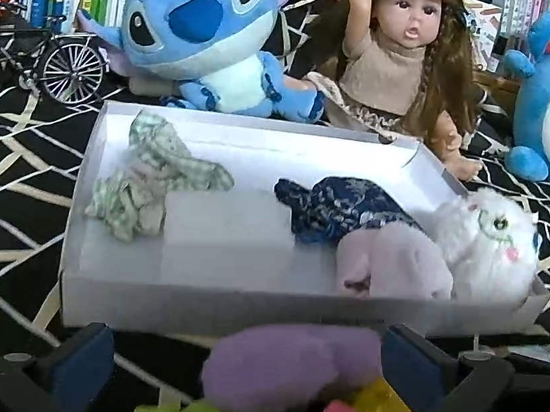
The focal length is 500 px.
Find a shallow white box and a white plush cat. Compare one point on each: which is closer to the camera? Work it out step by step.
Shallow white box: pixel (233, 239), depth ≈ 24.4 cm
White plush cat: pixel (486, 236), depth ≈ 31.0 cm
Comparison: 24.4 < 31.0
Answer: shallow white box
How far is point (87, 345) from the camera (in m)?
0.12
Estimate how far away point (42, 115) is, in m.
0.45
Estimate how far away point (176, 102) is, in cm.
45.6
